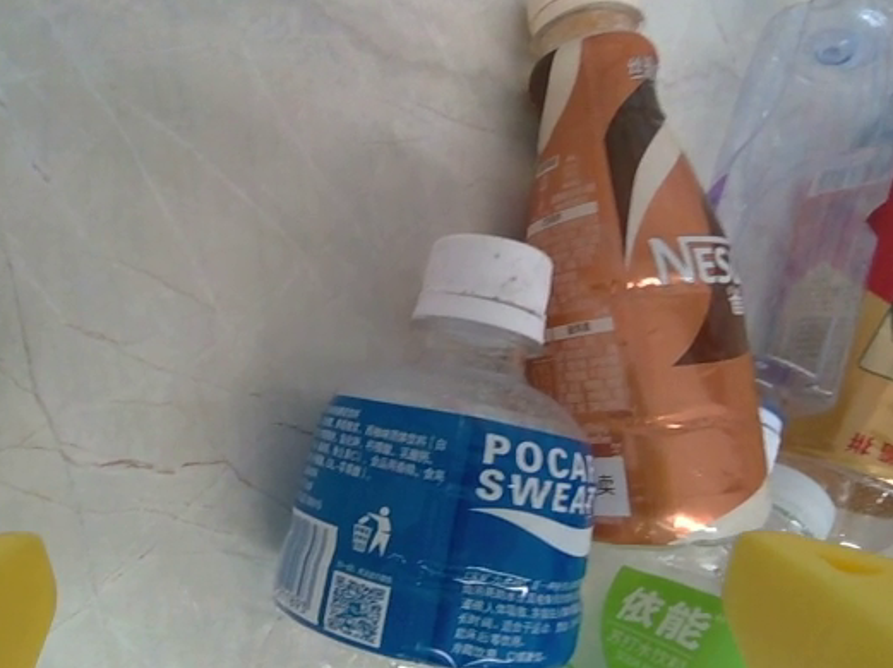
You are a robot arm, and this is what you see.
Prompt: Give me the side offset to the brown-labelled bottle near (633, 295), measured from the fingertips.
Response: Right by 6 centimeters.

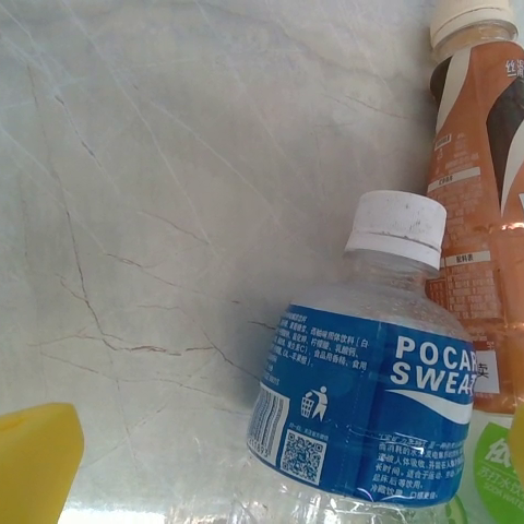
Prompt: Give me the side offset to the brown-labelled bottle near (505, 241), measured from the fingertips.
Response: Right by 7 centimeters.

